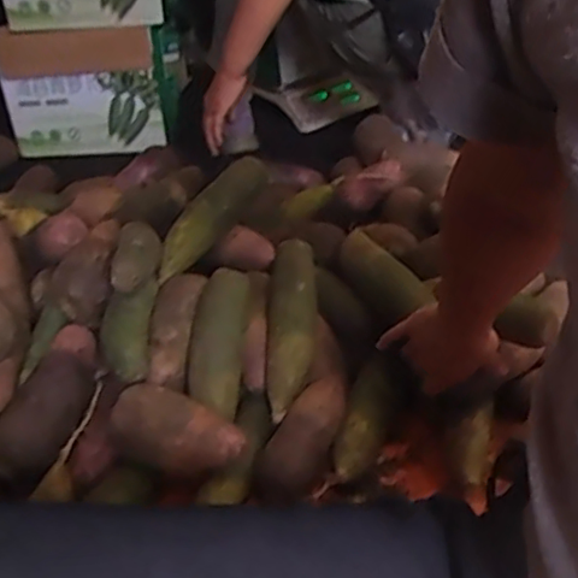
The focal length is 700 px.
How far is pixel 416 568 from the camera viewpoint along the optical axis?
0.29m

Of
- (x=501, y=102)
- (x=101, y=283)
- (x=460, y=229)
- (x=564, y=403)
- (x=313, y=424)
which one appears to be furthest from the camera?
(x=101, y=283)

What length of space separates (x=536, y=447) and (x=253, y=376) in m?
0.58

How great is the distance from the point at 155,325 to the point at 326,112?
98.8cm

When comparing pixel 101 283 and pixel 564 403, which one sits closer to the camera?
pixel 564 403

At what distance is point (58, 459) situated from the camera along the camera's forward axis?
30.06 inches

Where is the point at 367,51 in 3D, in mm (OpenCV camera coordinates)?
(125, -378, 1125)

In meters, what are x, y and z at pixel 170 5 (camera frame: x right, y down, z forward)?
(-0.272, -0.649, 1.604)

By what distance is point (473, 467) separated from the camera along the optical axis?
2.418 ft

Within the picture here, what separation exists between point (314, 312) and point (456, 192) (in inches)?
14.75

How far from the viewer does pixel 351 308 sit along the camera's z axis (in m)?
0.86

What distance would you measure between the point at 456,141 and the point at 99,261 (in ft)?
2.27

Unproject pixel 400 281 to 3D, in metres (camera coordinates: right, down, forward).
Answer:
(0.134, -0.009, 0.853)

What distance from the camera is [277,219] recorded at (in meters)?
1.20

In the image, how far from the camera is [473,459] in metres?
0.74

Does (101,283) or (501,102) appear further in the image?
(101,283)

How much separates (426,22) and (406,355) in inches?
23.30

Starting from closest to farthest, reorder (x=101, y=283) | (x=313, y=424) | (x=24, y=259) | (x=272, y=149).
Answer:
(x=313, y=424), (x=101, y=283), (x=24, y=259), (x=272, y=149)

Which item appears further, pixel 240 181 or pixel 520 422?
pixel 240 181

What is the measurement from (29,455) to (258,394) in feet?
0.86

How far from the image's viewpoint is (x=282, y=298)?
0.81 meters

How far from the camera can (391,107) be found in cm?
127.1

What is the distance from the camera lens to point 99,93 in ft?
5.57
